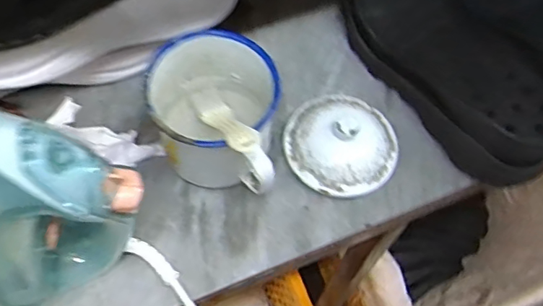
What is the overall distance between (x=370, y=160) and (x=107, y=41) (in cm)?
25.8

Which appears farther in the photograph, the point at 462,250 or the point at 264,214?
the point at 462,250

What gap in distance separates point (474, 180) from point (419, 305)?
75.7cm

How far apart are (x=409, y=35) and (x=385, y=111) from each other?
0.082 metres

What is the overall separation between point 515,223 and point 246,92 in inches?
40.16

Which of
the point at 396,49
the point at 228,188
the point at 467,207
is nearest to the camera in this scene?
the point at 228,188

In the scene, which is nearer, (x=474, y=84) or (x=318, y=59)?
(x=474, y=84)

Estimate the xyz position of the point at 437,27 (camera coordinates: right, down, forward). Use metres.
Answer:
(0.171, -0.129, 0.532)

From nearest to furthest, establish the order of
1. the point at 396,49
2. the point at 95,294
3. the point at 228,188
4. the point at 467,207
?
the point at 95,294, the point at 228,188, the point at 396,49, the point at 467,207

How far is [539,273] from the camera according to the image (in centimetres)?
106.1

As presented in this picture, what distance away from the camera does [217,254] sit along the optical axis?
442 mm

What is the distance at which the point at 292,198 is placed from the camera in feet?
1.540

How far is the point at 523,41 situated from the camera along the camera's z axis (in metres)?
0.502

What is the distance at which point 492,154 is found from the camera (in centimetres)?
46.5

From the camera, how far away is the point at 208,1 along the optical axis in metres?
0.473

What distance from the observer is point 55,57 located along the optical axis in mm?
440

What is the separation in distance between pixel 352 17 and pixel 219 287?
0.312 metres

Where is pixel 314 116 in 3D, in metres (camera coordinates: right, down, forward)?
(0.041, -0.034, 0.489)

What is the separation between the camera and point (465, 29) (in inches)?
20.69

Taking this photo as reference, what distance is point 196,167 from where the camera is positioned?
473 mm

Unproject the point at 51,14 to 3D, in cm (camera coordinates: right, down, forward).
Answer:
(-18.2, -11.4, 42.8)

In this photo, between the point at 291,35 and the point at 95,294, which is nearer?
the point at 95,294

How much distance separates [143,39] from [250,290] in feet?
2.732
